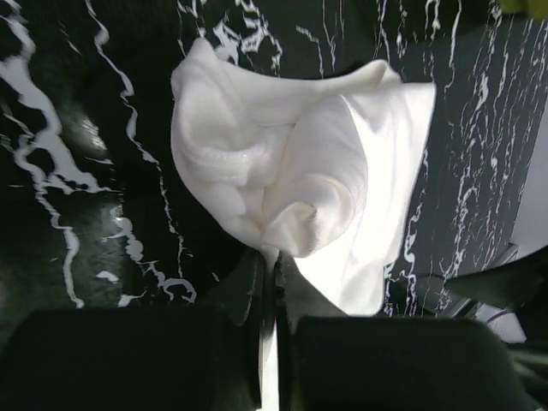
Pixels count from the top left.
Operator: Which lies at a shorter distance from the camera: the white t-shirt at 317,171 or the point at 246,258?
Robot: The point at 246,258.
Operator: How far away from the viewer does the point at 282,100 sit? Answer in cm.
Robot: 19.8 cm.
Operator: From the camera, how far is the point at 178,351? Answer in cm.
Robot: 4.2 cm.
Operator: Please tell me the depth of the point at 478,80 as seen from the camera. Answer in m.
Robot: 0.382 m.
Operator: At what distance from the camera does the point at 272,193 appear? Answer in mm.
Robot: 153 mm.
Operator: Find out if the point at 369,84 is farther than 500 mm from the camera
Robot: No.
